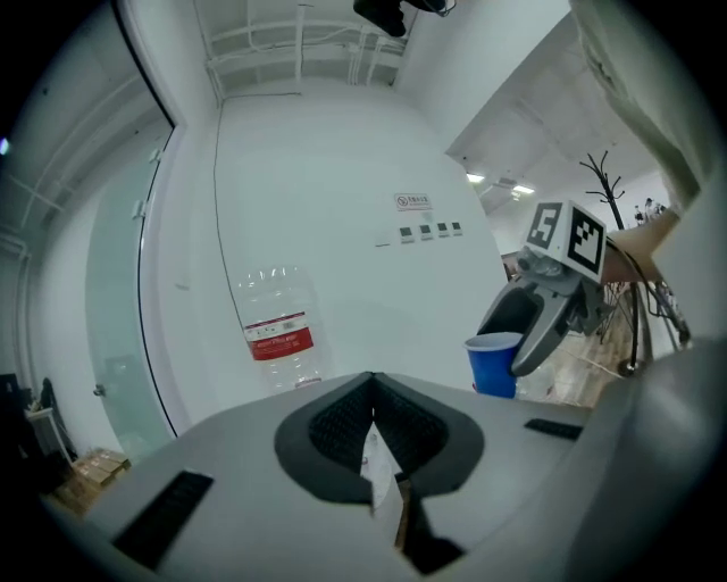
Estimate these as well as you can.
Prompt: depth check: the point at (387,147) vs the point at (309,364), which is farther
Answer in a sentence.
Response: From the camera's viewpoint, the farther of the point at (387,147) and the point at (309,364) is the point at (387,147).

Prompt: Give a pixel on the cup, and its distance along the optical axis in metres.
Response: (491,363), 0.155 m

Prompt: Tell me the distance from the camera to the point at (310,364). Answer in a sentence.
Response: The range from the camera to the point at (310,364) is 0.454 m.

